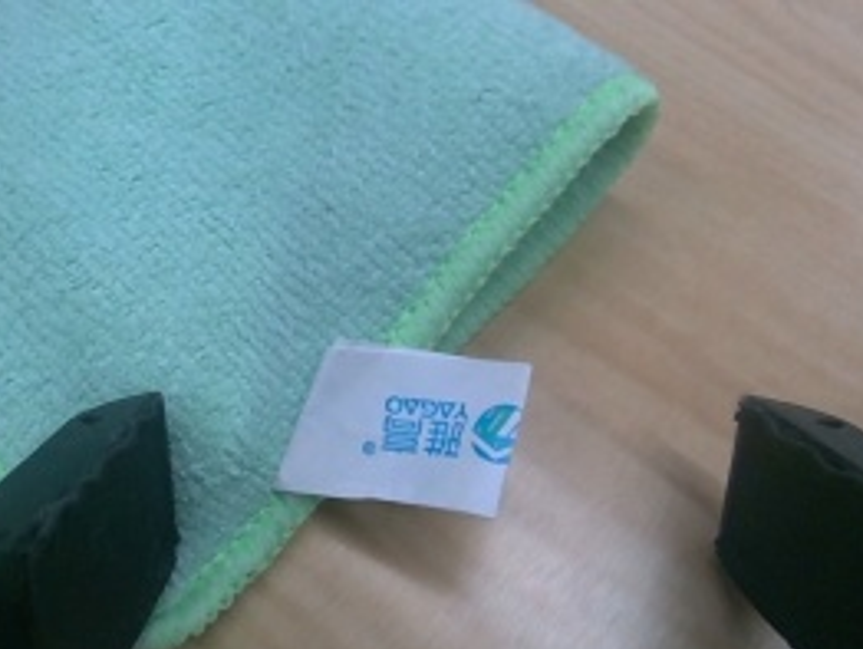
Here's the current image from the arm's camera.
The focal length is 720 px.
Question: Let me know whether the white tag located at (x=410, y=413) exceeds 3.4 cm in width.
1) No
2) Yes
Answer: 1) No

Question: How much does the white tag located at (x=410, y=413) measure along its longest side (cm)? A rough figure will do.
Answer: 3 cm.

